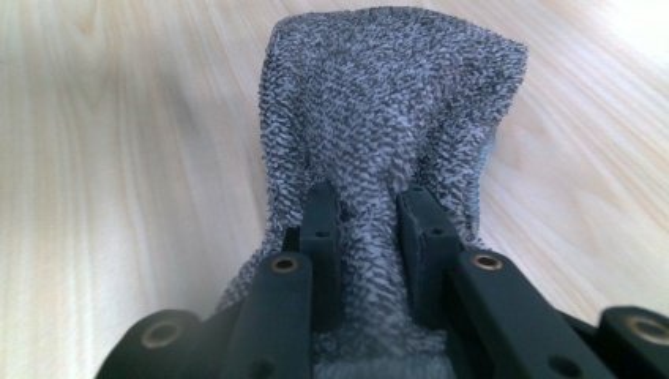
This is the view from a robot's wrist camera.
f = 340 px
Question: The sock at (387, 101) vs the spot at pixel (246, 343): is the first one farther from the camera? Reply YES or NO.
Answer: YES

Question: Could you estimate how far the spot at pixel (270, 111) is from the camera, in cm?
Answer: 11.3 cm

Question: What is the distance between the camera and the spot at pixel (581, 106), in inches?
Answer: 6.1 in

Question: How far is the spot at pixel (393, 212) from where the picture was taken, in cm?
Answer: 8.6 cm

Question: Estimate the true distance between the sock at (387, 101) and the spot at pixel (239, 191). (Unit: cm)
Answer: 8.3 cm

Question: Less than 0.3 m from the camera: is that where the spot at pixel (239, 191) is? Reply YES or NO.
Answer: YES

